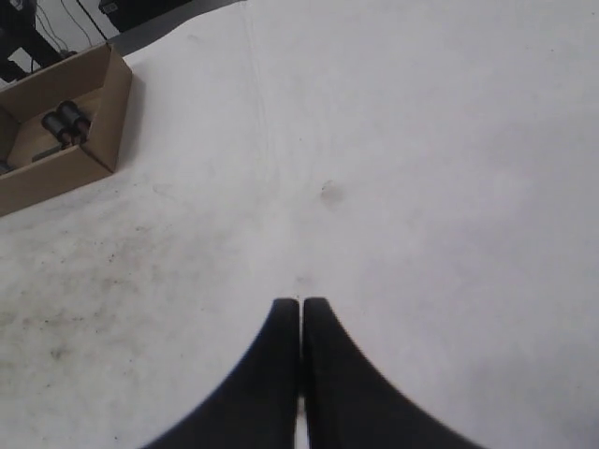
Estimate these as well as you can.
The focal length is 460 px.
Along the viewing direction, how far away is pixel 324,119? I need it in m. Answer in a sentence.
The estimated depth of pixel 324,119 from the camera is 0.350 m.
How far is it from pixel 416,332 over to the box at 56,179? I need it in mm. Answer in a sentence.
A string stretched from pixel 416,332 to the box at 56,179 would measure 338 mm.
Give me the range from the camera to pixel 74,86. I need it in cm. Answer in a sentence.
From the viewpoint of this photo, pixel 74,86 is 50.6 cm away.
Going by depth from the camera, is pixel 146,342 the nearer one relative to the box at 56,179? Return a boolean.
True
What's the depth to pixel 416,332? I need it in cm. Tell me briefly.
Looking through the camera, pixel 416,332 is about 23.8 cm away.
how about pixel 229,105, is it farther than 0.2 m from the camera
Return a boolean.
True
